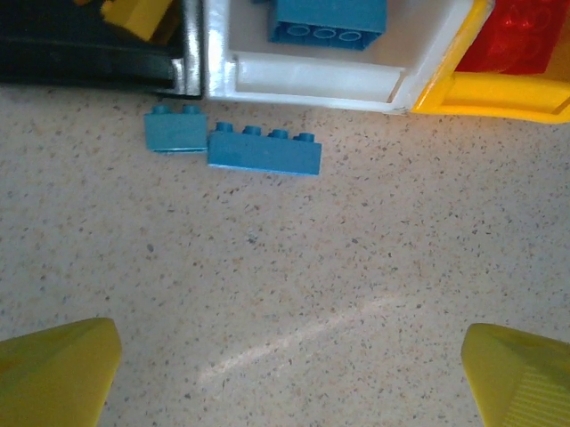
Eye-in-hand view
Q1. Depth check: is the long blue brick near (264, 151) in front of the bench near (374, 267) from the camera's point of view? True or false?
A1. true

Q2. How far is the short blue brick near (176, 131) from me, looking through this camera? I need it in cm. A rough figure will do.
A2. roughly 18 cm

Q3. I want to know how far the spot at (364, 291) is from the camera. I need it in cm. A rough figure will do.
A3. roughly 25 cm

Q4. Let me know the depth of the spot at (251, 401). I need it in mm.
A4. roughly 243 mm

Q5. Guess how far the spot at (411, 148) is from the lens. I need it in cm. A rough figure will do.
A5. roughly 24 cm

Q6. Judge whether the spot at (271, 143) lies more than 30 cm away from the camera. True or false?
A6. false

